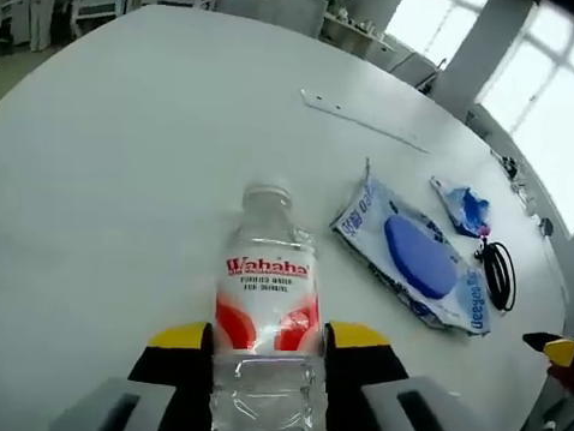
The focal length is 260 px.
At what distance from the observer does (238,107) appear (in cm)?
27.7

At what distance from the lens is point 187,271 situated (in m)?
0.15

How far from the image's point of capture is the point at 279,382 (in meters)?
0.07

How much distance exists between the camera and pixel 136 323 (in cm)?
11.6

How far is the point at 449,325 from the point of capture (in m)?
0.18

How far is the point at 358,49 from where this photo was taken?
9.050 ft

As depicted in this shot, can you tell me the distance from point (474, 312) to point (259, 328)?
0.807ft

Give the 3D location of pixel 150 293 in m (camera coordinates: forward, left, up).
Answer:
(0.129, 0.080, -0.047)

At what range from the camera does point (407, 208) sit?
266 millimetres

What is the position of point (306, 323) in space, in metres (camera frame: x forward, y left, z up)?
(0.093, -0.008, -0.042)

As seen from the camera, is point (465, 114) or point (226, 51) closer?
point (226, 51)

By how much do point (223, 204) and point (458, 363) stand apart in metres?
0.28

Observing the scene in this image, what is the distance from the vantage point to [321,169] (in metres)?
0.26

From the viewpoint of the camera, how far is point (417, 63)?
59.14 inches

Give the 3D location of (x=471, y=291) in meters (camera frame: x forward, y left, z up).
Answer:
(0.221, -0.210, -0.084)

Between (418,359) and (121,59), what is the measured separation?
20.39 inches

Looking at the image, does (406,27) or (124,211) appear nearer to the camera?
(124,211)

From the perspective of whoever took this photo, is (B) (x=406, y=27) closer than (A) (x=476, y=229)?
No

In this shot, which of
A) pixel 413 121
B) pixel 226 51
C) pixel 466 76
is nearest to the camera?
pixel 226 51

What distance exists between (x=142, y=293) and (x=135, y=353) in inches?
1.46

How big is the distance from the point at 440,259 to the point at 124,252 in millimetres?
288

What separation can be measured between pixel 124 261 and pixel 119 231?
23mm

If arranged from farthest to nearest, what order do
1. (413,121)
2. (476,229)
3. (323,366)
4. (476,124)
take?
(476,124), (413,121), (476,229), (323,366)
